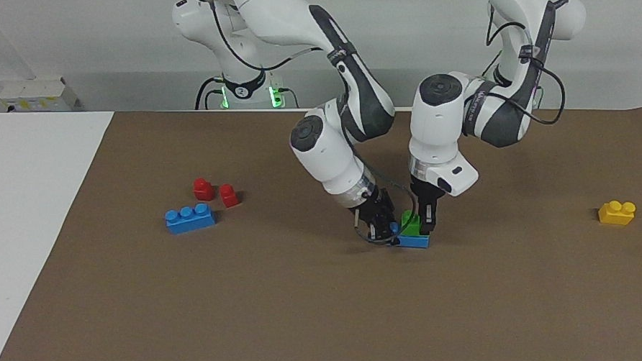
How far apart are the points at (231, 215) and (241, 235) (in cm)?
6.4
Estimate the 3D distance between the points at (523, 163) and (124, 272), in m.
0.968
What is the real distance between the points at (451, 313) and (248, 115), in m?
0.761
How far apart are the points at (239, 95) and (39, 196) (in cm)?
55.6
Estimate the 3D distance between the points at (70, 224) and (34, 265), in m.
0.110
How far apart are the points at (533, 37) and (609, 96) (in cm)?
161.5
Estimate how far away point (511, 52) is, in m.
1.227
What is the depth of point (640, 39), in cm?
184.2
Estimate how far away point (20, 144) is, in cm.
114.4
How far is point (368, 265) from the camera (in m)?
0.968
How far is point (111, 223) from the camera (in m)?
1.012
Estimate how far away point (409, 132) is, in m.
1.199
